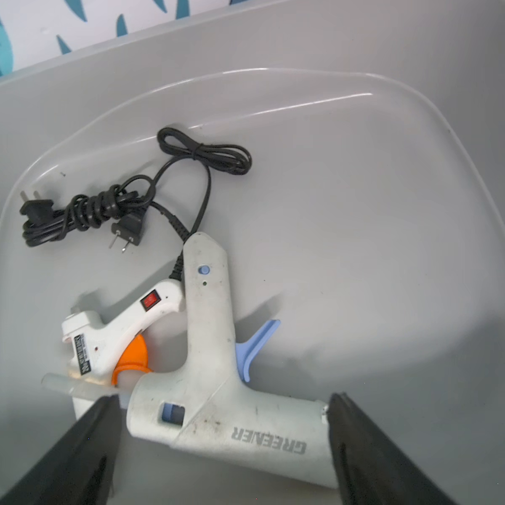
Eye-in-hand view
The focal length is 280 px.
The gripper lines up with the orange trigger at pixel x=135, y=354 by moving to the left.
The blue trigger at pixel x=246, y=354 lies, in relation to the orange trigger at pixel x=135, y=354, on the right side of it in the image.
